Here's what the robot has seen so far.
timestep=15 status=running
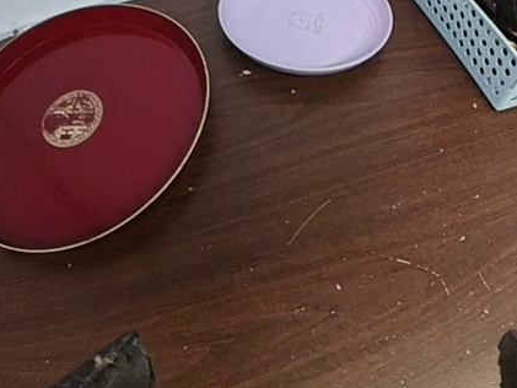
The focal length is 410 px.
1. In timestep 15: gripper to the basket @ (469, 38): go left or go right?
right
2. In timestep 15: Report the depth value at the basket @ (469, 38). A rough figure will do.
17 inches
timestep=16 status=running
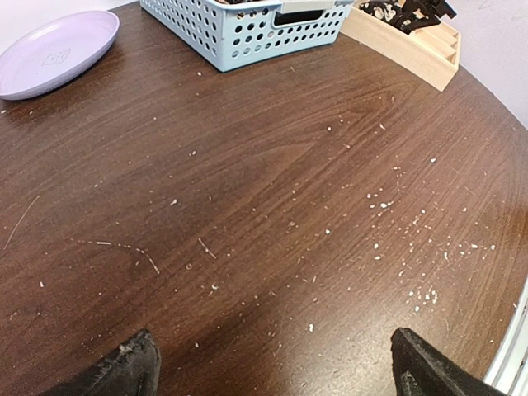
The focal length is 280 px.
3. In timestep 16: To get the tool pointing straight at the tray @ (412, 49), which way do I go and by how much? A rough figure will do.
8 inches right, 6 inches up
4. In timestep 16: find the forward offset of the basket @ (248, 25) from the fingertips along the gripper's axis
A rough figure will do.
9 inches
